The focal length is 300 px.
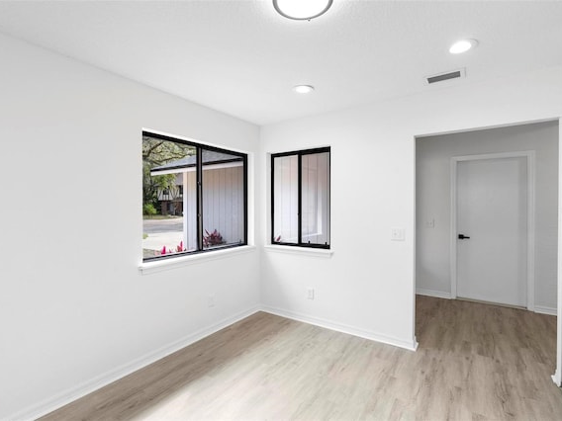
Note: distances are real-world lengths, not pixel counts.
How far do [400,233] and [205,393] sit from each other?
88.3 inches

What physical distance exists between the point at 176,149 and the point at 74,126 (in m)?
1.07

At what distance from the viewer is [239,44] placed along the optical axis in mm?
2021

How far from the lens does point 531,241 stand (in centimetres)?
395

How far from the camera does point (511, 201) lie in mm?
4119

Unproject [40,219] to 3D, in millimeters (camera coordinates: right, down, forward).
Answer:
(-1627, 64, 2052)

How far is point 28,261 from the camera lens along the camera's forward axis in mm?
2001

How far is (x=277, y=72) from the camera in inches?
96.4

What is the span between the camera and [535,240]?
3943 mm

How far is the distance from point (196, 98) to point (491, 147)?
3.92 metres

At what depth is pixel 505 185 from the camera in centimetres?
415

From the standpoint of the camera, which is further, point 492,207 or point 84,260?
point 492,207

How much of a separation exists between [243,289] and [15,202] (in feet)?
8.22

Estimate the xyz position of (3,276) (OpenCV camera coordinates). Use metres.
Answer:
(-1.74, 0.41, 1.90)

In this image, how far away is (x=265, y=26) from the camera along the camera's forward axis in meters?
1.81

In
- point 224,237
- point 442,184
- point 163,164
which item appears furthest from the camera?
point 442,184

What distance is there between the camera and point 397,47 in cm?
207

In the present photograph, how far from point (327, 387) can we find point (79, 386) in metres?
1.85

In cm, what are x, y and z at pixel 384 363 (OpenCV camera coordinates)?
(92, 136, 272)

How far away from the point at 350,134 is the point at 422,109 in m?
0.74

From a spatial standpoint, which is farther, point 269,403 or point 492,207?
point 492,207

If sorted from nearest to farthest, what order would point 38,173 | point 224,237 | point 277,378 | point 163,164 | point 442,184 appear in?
point 38,173 < point 277,378 < point 163,164 < point 224,237 < point 442,184
